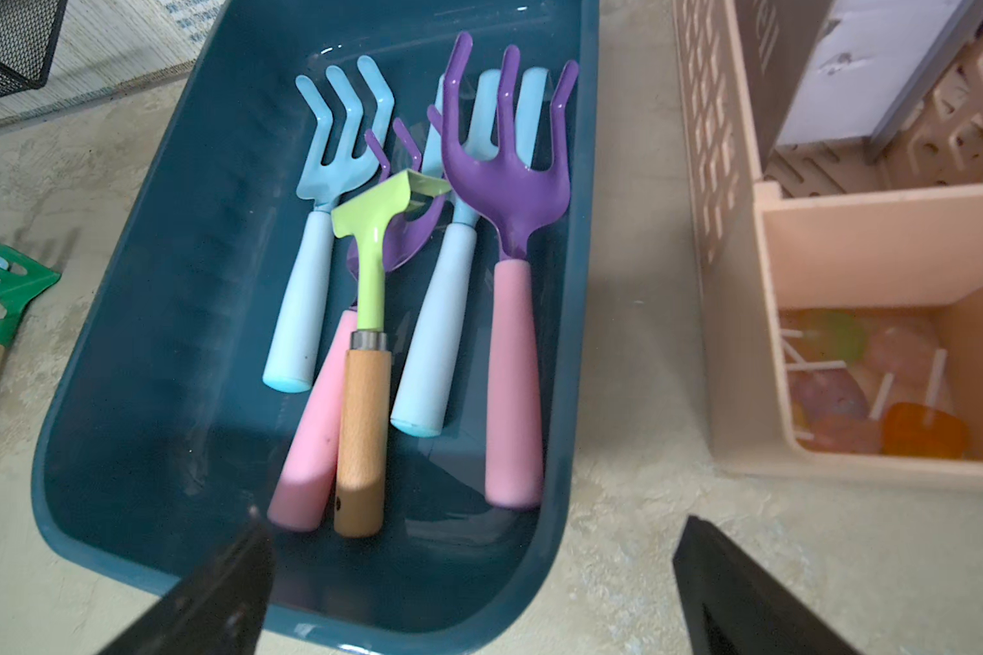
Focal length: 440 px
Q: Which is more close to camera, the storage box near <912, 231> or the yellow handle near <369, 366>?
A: The storage box is nearer.
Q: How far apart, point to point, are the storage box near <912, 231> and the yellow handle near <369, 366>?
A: ~8.0 inches
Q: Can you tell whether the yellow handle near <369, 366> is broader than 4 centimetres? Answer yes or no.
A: no
